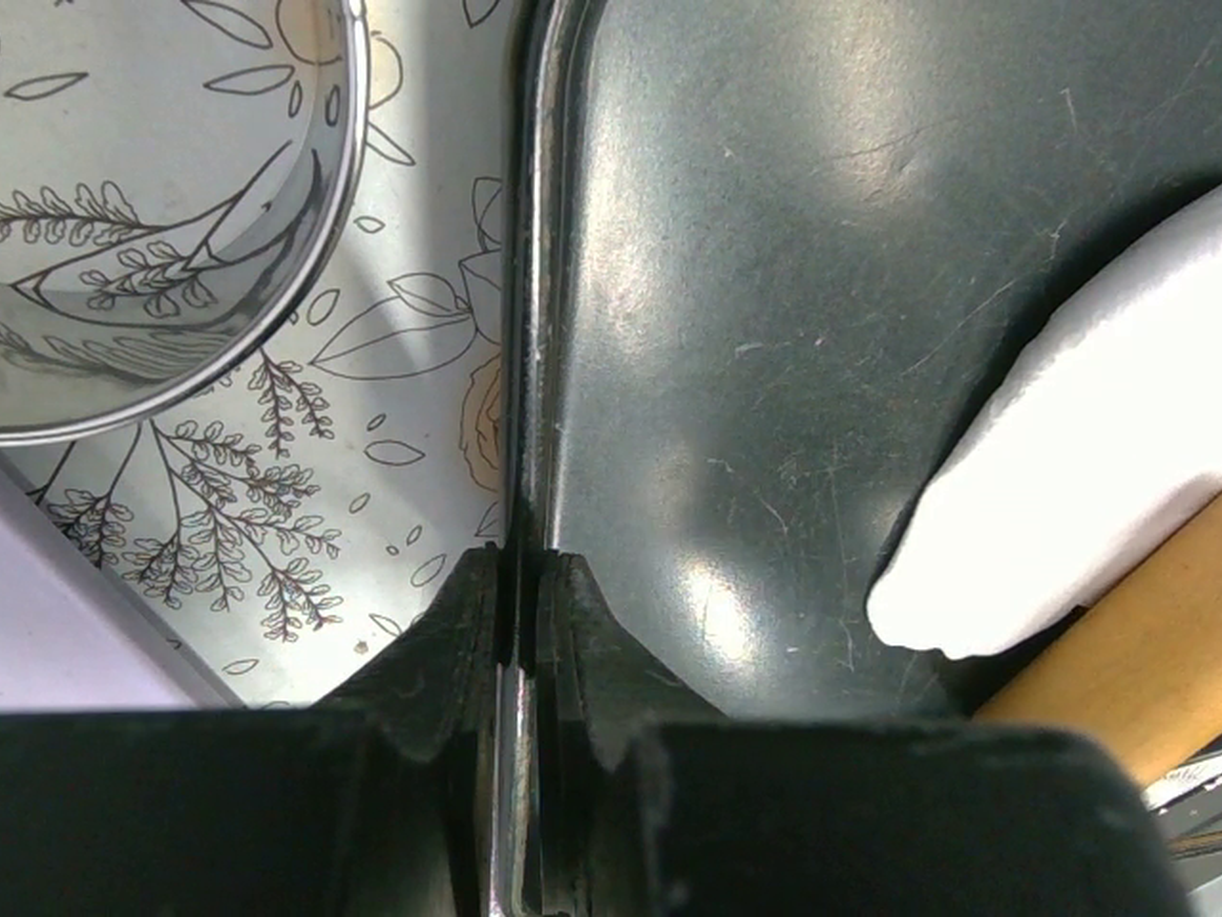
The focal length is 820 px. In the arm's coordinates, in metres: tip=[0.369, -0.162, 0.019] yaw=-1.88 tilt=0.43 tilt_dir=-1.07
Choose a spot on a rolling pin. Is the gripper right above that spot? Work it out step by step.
Rolling pin: pixel (1219, 619)
Spot straight below the gripper: (513, 538)
Gap right in the image ≈ 0.168 m
Gap up in the image ≈ -0.040 m
Image right, in the arm's axes = (cos(yaw), sin(yaw)) = (cos(-1.88), sin(-1.88)) = (-0.304, -0.953)
Image up, in the arm's axes = (-sin(yaw), cos(yaw)) = (0.953, -0.304)
Move = gap right × image right + gap up × image up = 0.168 × (-0.304, -0.953) + (-0.040) × (0.953, -0.304) = (-0.089, -0.148) m
Target = tip + move = (0.369, -0.162) + (-0.089, -0.148) = (0.280, -0.310) m
Distance to move = √((-0.089)² + (-0.148)²) = 0.173 m
Lined up (within 0.02 m)? 0.173 ≥ 0.02, so no
